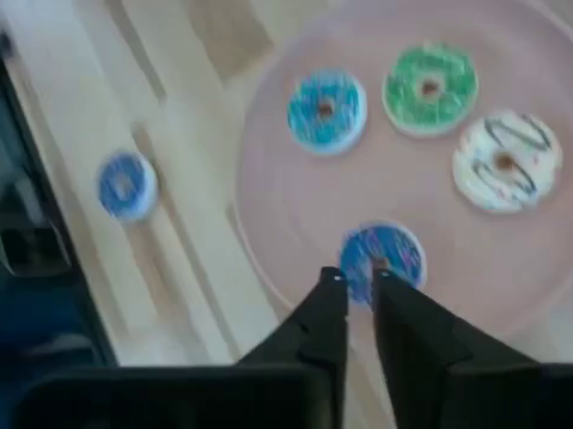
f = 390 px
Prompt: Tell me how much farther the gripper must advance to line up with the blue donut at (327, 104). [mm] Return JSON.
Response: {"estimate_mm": 135}

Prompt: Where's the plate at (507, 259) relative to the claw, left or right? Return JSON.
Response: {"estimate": "right"}

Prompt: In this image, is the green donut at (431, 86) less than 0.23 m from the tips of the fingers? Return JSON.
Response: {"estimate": true}

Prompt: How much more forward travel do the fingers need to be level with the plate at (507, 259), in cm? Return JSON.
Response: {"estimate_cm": 7.4}

